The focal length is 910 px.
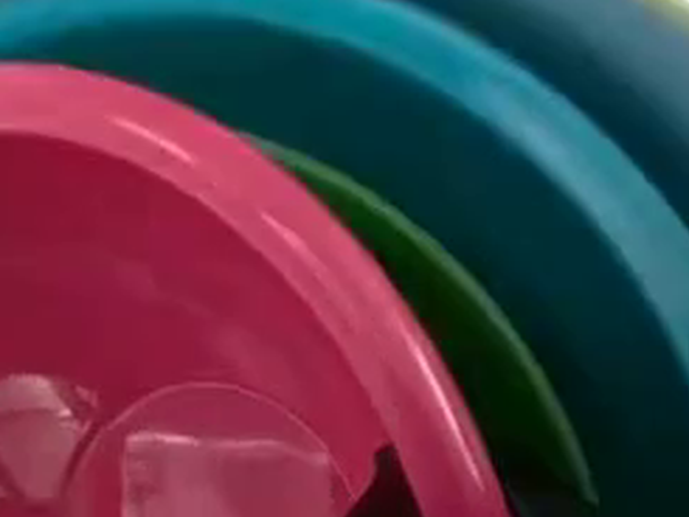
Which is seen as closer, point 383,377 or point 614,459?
point 383,377

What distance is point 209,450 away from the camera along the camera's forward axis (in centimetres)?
13.3

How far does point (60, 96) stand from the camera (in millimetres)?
97

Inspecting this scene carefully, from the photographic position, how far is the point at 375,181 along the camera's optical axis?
0.119 meters

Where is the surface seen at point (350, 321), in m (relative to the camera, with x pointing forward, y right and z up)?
(0.082, 0.001, -0.006)

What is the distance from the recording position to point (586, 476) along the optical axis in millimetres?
109

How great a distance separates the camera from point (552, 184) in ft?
0.355

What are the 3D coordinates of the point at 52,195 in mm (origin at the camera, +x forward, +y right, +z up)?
(112, -35, 7)

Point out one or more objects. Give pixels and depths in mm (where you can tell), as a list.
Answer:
- small green bowl (465, 358)
- teal bowl (600, 288): 107 mm

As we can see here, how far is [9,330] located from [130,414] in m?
0.021

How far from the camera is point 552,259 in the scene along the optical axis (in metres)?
0.110

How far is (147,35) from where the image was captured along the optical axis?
0.399 ft

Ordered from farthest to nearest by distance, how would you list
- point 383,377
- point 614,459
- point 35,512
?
point 35,512
point 614,459
point 383,377

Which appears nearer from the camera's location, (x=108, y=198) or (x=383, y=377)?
(x=383, y=377)

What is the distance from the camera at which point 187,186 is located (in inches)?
3.57
